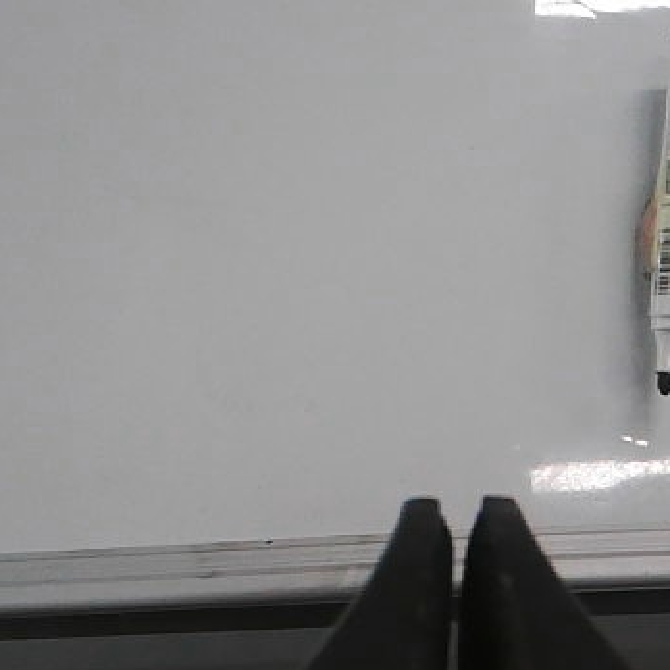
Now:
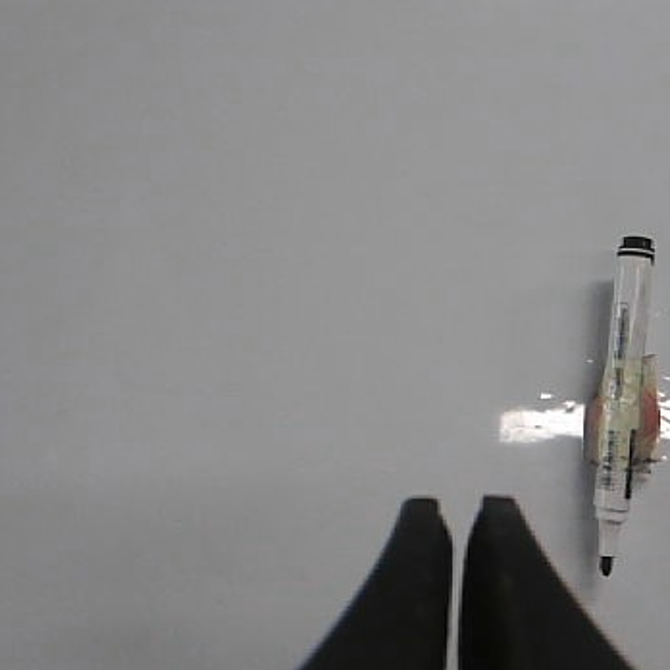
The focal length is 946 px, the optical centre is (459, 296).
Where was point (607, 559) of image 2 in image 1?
[666, 375]
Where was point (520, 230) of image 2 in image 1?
[560, 34]
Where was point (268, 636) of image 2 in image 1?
[270, 469]
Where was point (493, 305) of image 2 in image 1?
[530, 112]
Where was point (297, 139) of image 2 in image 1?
out of view
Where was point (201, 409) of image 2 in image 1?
[199, 220]
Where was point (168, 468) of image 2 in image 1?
[160, 284]
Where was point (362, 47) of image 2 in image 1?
out of view
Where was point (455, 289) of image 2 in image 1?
[487, 96]
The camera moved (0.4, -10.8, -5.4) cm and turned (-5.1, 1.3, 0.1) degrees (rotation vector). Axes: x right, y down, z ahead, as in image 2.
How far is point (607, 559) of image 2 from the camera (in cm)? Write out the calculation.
Match in image 1: (666, 375)
Lens distortion: small
Without the rotation = (666, 375) rotated by (5.1, -1.3, -0.1) degrees = (643, 290)
Parallax in y = 290 - 559 = -269 px
Pixels from centre = 290 - 296 = -6 px
Depth = (focal length * move down - pixels from centre * move ahead) / parallax = (946 * (-10.8) - (-6) * (-5.4)) / (-269) = (-10216.8 - 32.4) / (-269) = -10249.2 / (-269) = 38.1 cm
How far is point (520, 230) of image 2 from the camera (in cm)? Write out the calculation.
Match in image 1: (560, 34)
Lens distortion: small
Without the rotation = (560, 34) rotated by (5.1, -1.3, -0.1) degrees = (540, -59)
Parallax in y = -59 - 230 = -289 px
Pixels from centre = -59 - 296 = -355 px
Depth = (focal length * move down - pixels from centre * move ahead) / parallax = (946 * (-10.8) - (-355) * (-5.4)) / (-289) = (-10216.8 - 1917) / (-289) = -12133.8 / (-289) = 42.0 cm
